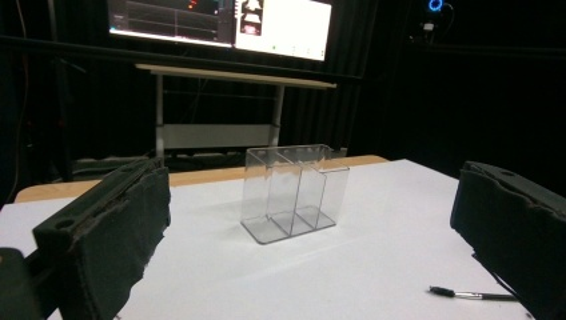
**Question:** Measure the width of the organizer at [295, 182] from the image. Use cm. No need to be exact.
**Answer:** 13 centimetres

